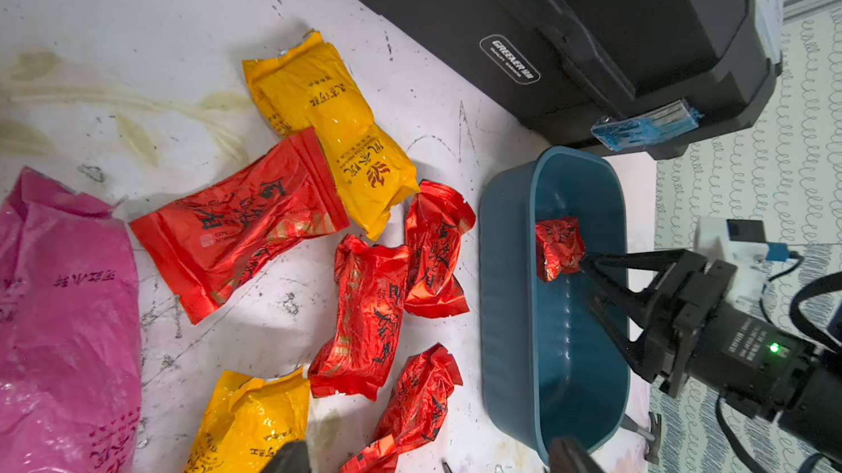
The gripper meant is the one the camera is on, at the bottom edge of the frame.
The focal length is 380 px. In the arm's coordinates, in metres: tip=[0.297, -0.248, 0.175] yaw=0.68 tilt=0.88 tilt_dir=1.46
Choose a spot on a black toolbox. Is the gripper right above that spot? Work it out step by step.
Black toolbox: at (589, 19)
Going straight down, the gripper lands at: (245, 367)
Offset right in the image ≈ 0.156 m
Offset up in the image ≈ 0.196 m
Image right, in the arm's axes = (cos(yaw), sin(yaw)) = (cos(0.68), sin(0.68)) = (0.778, 0.629)
Image up, in the arm's axes = (-sin(yaw), cos(yaw)) = (-0.629, 0.778)
Move = offset right * image right + offset up * image up = 0.156 * (0.778, 0.629) + 0.196 * (-0.629, 0.778) = (-0.002, 0.251) m
New position = tip + move = (0.297, -0.248) + (-0.002, 0.251) = (0.295, 0.003) m
Length of the move = sqrt((-0.002)^2 + 0.251^2) = 0.251 m
Lined up (within 0.02 m)? 0.251 >= 0.02, so no
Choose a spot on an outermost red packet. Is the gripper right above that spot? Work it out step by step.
Outermost red packet: at (219, 233)
Going straight down, the gripper lands at: (245, 367)
Offset right in the image ≈ -0.021 m
Offset up in the image ≈ 0.067 m
Image right, in the arm's axes = (cos(yaw), sin(yaw)) = (cos(0.68), sin(0.68)) = (0.778, 0.629)
Image up, in the arm's axes = (-sin(yaw), cos(yaw)) = (-0.629, 0.778)
Move = offset right * image right + offset up * image up = -0.021 * (0.778, 0.629) + 0.067 * (-0.629, 0.778) = (-0.058, 0.039) m
New position = tip + move = (0.297, -0.248) + (-0.058, 0.039) = (0.239, -0.209) m
Length of the move = sqrt((-0.058)^2 + 0.039^2) = 0.070 m
Lined up (within 0.02 m)? 0.070 >= 0.02, so no
